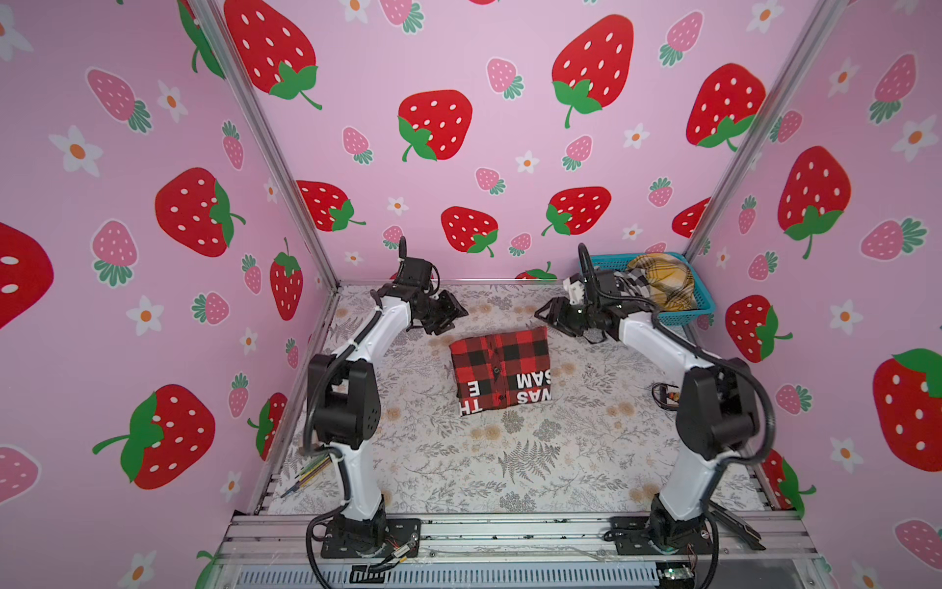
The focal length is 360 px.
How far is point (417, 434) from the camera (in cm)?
90.3
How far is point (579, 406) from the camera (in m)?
0.947
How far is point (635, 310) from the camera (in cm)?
67.6
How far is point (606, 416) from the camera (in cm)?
92.6
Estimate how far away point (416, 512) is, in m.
0.791
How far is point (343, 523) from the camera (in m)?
0.642
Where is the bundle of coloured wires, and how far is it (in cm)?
(310, 475), 82.8 cm
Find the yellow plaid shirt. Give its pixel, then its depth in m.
(669, 279), 1.096 m
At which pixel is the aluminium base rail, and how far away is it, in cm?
(273, 540), 76.6 cm
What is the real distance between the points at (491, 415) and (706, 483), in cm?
49.2
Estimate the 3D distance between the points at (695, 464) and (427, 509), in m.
0.552
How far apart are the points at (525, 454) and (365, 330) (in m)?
0.517
